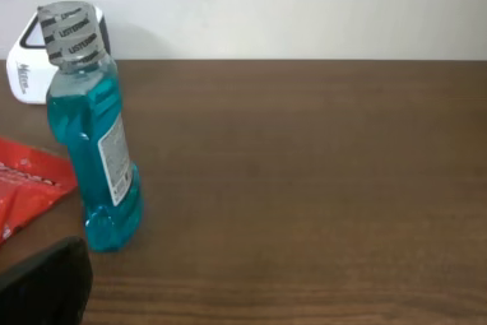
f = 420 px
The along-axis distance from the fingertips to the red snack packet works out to 7.8 in.
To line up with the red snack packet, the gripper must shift left.
